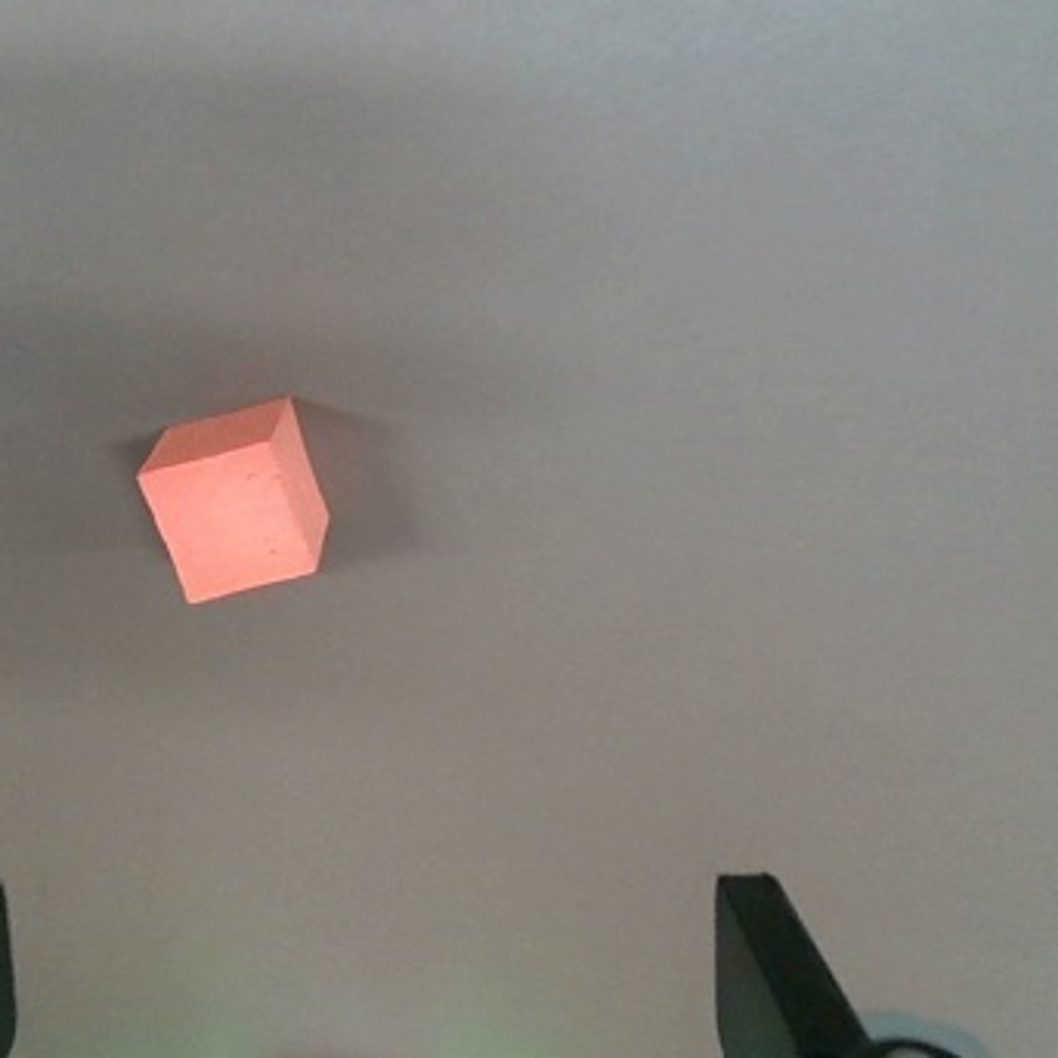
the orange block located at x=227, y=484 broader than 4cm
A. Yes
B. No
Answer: A
